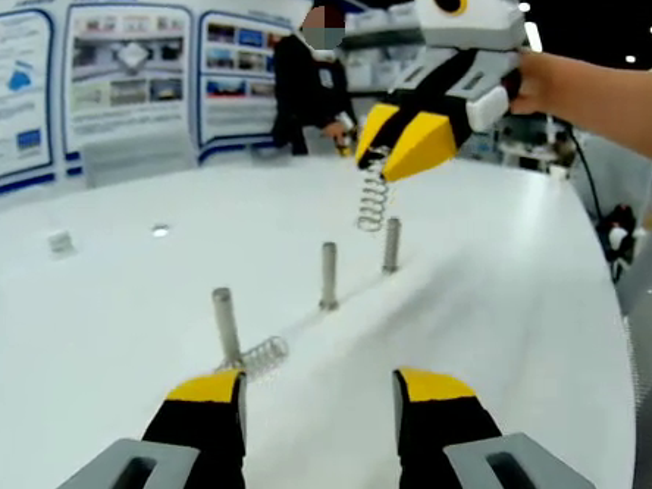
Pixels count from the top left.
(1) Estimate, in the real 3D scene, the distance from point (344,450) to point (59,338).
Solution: Just about 0.2 m.
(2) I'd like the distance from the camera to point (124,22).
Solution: About 1.3 m from the camera.
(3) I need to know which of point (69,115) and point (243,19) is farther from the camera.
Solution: Point (243,19) is further.
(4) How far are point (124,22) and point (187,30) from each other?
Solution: Just about 0.5 m.
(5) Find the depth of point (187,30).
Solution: 1.7 m or so.
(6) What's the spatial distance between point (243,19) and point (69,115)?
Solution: 1.5 m
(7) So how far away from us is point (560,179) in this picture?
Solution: Point (560,179) sits about 1.1 m away.
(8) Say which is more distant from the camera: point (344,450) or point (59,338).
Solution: point (59,338)
